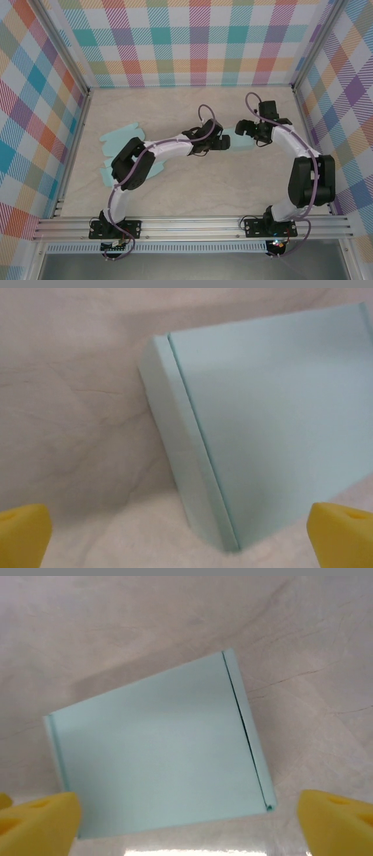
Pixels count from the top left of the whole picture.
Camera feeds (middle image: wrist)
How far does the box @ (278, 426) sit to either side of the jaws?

Right 50 mm.

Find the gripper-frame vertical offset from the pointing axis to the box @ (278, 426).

Up 14 mm.

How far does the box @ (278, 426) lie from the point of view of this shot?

127 mm.

